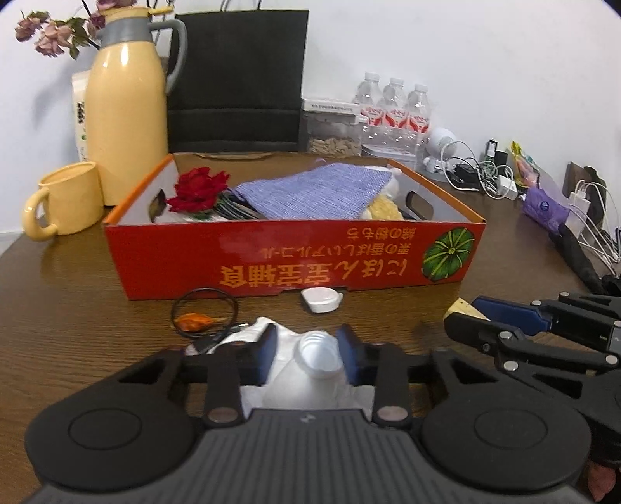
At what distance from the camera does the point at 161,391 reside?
0.065 metres

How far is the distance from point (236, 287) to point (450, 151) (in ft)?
2.079

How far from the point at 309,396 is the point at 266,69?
50.9 cm

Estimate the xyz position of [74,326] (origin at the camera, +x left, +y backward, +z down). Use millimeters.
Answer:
(191, -174, 55)

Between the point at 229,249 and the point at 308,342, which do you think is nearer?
the point at 308,342

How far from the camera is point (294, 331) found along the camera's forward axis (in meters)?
0.205

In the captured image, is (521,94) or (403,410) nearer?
(403,410)

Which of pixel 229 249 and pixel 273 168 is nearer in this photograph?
pixel 229 249

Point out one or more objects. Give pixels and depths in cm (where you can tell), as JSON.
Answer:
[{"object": "crumpled white cloth", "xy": [283, 342]}, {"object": "black paper bag", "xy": [236, 78], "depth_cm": 43.5}, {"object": "red cardboard box", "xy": [294, 252], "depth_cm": 21.2}, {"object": "small white case", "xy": [321, 299], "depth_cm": 21.6}, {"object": "small translucent cup", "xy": [318, 353], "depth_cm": 16.3}, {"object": "yellow jug", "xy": [124, 104], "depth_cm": 29.8}]

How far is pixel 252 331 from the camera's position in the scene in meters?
0.186

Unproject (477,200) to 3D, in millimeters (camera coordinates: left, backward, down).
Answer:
(-373, -555, -130)

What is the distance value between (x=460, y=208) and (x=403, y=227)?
10.7cm

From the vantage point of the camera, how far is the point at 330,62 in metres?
0.532

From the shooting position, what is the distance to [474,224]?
0.234 m

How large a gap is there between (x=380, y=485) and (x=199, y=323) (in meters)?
0.172

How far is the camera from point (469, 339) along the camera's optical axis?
15.1 centimetres

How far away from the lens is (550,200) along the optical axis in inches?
18.01

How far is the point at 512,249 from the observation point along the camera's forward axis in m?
0.366
